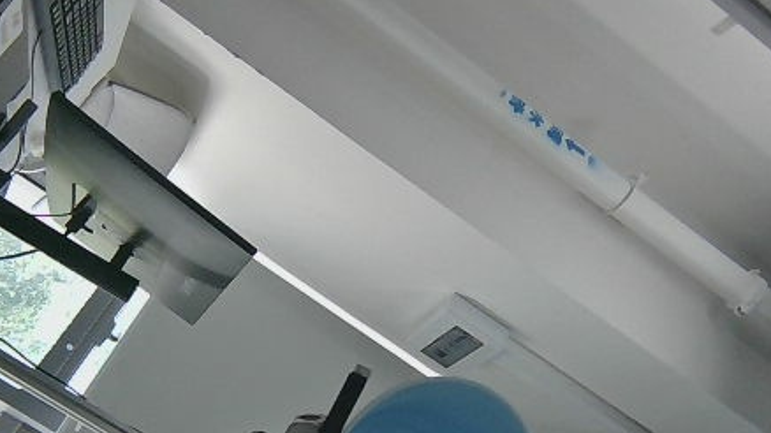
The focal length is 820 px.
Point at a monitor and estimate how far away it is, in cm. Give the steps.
Pixel: (146, 224)
Opposite edges: (44, 148), (222, 289)
Size in the image = √((222 − 44)² + (289 − 148)²) = 227 px
Actual size ≈ 31.2 cm
Distance from the camera = focal length × actual size ÷ size in the image = 820 × 31.2 ÷ 227 = 112.7 cm
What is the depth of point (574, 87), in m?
2.778
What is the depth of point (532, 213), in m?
2.565
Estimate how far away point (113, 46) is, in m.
1.647
